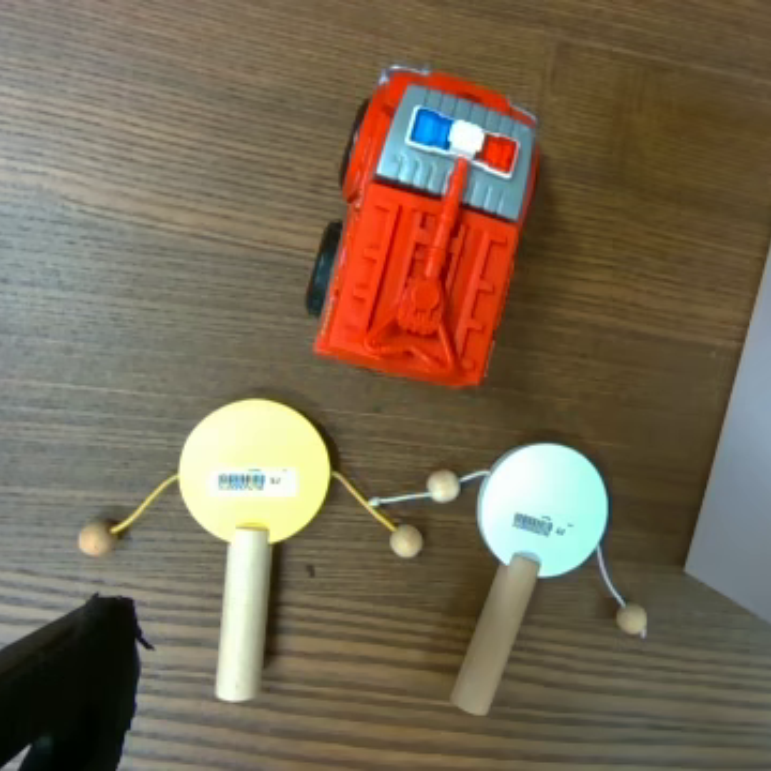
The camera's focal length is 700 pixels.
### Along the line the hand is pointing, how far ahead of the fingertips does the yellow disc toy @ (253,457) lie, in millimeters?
131 mm

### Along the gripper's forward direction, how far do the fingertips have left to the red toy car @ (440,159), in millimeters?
124 mm

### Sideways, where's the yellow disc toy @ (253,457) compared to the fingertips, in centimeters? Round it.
left by 8 cm

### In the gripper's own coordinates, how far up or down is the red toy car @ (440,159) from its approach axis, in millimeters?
up by 45 mm

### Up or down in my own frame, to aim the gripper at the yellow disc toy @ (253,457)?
down

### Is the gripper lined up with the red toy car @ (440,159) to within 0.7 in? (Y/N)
N

